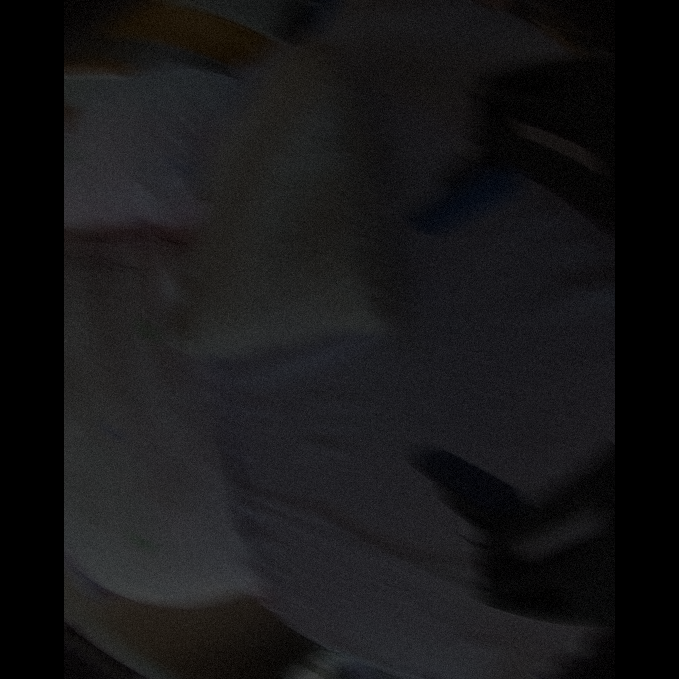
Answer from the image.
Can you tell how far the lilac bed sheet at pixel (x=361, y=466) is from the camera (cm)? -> ~15.0 centimeters
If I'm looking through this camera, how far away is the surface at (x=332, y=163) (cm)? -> ~12.2 centimeters
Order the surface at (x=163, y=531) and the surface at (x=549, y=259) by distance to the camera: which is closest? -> The surface at (x=549, y=259)
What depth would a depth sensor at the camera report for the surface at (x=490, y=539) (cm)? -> ~5.0 centimeters
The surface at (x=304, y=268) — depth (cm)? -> ~12.1 centimeters
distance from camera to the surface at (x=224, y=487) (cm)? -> ~23.1 centimeters
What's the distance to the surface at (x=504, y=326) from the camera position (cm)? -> ~10.1 centimeters
